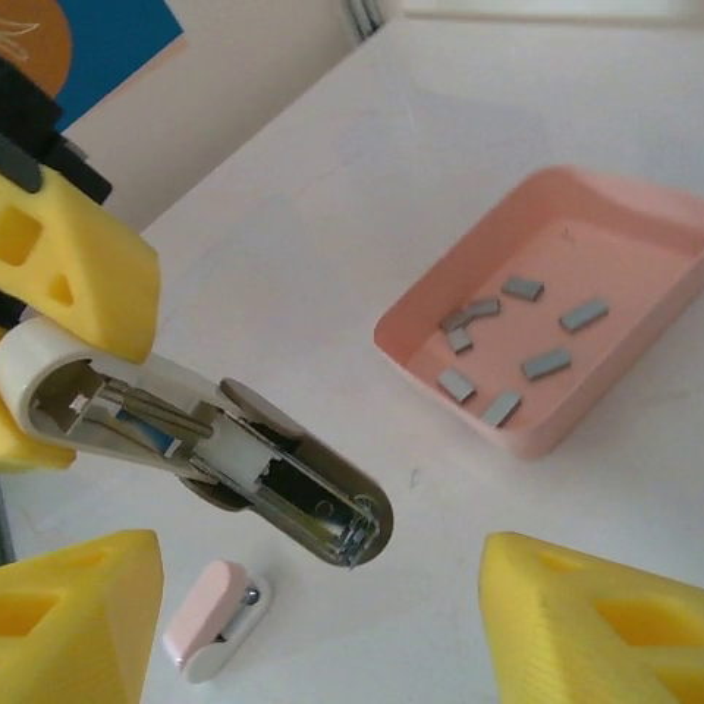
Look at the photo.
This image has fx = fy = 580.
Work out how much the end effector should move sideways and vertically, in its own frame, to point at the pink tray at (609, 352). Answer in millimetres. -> 146 mm right, then 58 mm down.
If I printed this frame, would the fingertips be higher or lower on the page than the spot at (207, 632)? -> Higher.
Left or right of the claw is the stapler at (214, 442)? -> Left.
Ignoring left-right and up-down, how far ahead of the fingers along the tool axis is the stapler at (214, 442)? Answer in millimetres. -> Approx. 47 mm.
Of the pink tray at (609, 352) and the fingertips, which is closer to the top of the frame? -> The pink tray at (609, 352).
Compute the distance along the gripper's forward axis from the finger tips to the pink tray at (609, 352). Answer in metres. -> Approx. 0.190 m.
